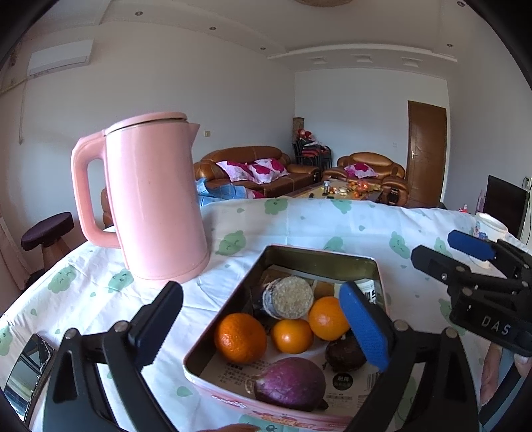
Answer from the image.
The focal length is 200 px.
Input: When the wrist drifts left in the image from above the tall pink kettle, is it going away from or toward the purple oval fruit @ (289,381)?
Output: away from
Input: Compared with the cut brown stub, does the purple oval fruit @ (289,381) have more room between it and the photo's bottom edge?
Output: no
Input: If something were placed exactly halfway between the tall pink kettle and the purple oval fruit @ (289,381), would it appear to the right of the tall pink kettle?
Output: yes
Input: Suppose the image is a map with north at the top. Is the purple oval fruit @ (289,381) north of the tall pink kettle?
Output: no
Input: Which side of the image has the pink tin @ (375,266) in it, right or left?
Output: right
